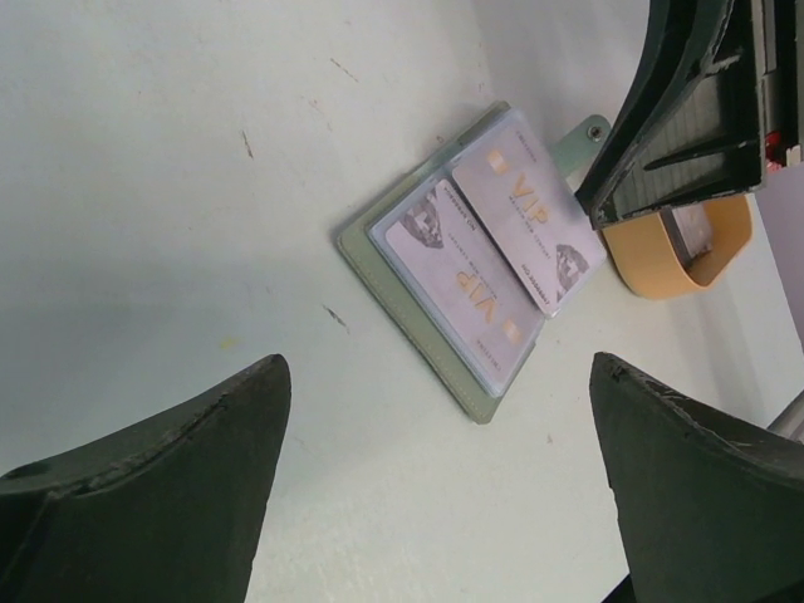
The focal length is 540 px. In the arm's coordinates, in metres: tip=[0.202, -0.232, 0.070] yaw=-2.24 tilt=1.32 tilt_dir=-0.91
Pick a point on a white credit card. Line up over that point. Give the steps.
White credit card: at (514, 187)
Spot straight below the gripper: (319, 398)
Error right in the picture ≈ 0.093 m
Error up in the picture ≈ 0.117 m
Picture right, in the arm's axes = (cos(yaw), sin(yaw)) = (cos(-2.24), sin(-2.24)) = (-0.620, -0.784)
Picture up, in the arm's axes = (-sin(yaw), cos(yaw)) = (0.784, -0.620)
Move = error right × picture right + error up × picture up = 0.093 × (-0.620, -0.784) + 0.117 × (0.784, -0.620) = (0.034, -0.145) m
Goal = tip + move = (0.202, -0.232) + (0.034, -0.145) = (0.236, -0.377) m
Distance to move = √(0.034² + (-0.145)²) = 0.149 m
Lined up before the move (within 0.02 m)? 0.149 ≥ 0.02, so no
